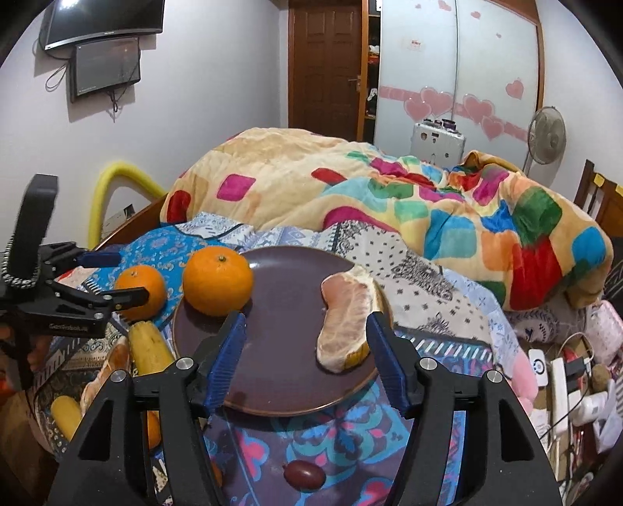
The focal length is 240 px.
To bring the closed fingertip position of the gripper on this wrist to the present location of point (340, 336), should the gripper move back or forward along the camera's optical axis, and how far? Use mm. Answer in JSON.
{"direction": "forward", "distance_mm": 49}

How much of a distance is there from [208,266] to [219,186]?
455 mm

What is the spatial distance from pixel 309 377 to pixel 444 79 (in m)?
2.083

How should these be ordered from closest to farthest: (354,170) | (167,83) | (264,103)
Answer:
(354,170)
(167,83)
(264,103)

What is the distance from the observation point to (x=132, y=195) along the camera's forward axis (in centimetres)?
108.2

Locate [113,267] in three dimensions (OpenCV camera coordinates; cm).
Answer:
(-28.7, 1.4, 27.7)

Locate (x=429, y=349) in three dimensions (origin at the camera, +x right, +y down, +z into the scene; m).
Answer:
(0.115, 0.084, 0.188)

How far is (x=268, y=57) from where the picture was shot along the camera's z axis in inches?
71.16

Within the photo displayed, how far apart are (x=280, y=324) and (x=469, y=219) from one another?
48.8 cm

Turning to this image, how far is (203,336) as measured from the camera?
19.1cm

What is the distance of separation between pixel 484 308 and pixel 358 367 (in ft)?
1.119

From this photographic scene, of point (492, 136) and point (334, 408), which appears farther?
point (492, 136)

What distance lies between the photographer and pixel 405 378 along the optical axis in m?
0.068

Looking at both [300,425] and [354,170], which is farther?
[354,170]

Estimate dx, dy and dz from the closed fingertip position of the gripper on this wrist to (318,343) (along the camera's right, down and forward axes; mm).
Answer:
(10, 31, 55)

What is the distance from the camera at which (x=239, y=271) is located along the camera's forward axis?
0.659ft

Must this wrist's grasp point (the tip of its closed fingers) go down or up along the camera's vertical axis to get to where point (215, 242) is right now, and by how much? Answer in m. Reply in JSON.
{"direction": "up", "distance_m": 0.066}

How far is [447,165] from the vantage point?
129.2 cm

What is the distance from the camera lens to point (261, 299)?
237mm

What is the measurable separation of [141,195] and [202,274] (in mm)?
1348

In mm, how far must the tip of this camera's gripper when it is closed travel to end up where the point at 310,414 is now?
78

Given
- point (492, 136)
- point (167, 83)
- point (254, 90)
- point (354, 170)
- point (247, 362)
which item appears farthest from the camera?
point (254, 90)

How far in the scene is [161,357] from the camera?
0.146m

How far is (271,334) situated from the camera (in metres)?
0.203

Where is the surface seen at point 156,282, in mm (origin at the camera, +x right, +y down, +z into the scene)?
(-152, 25, 213)

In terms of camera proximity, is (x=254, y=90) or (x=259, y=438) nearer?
(x=259, y=438)

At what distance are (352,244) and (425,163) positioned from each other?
2.589 feet
